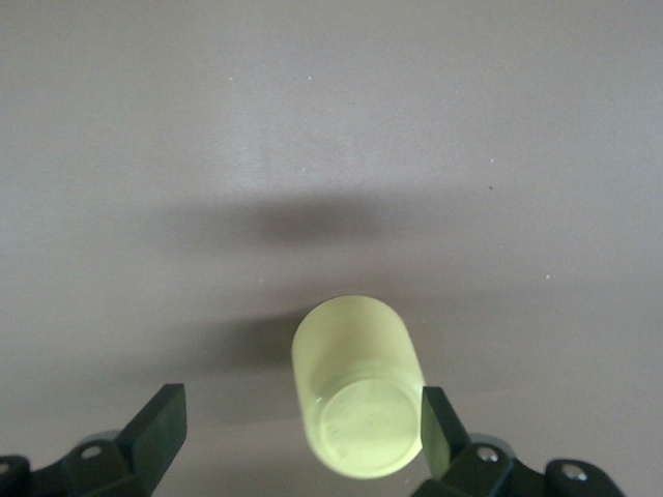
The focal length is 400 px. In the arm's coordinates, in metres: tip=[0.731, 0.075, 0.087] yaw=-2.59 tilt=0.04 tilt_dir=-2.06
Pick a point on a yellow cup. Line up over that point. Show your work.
Yellow cup: at (355, 362)
Where the gripper would land: (308, 369)
Error right in the image ≈ 0.021 m
Error up in the image ≈ 0.008 m
Image right, in the arm's axes = (cos(yaw), sin(yaw)) = (cos(-2.59), sin(-2.59)) = (-0.852, -0.524)
Image up, in the arm's axes = (-sin(yaw), cos(yaw)) = (0.524, -0.852)
Move = error right * image right + error up * image up = 0.021 * (-0.852, -0.524) + 0.008 * (0.524, -0.852) = (-0.014, -0.018) m
New position = tip + move = (0.731, 0.075) + (-0.014, -0.018) = (0.717, 0.057) m
Distance to move = sqrt((-0.014)^2 + (-0.018)^2) = 0.023 m
Lined up already (within 0.02 m)? 0.023 >= 0.02, so no
